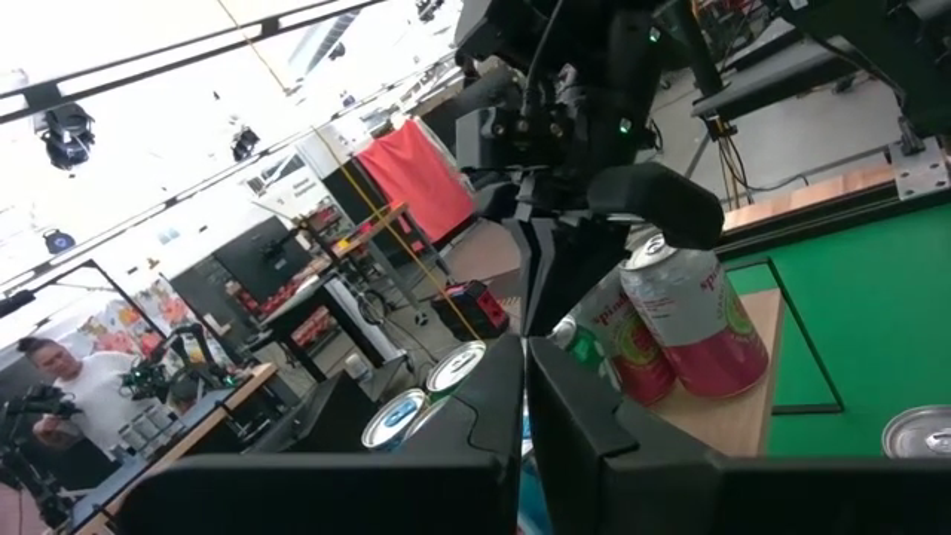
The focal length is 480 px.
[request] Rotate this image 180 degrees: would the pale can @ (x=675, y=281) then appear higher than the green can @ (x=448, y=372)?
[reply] No.
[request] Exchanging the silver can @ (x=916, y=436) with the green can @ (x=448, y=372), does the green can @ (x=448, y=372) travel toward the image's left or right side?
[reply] Right.
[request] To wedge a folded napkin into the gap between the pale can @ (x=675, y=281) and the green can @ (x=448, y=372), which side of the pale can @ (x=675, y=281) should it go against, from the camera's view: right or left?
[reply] Left.
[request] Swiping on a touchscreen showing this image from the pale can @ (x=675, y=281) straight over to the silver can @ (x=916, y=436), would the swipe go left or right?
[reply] Right.
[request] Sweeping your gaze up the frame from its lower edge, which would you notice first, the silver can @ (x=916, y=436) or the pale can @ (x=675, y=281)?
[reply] The silver can.
